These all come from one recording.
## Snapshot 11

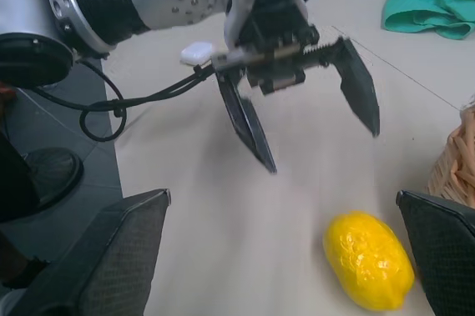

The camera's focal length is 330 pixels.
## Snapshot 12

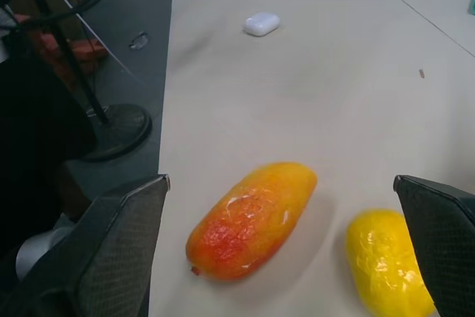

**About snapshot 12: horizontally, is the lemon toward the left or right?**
Right

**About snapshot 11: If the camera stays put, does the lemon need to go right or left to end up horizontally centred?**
Left

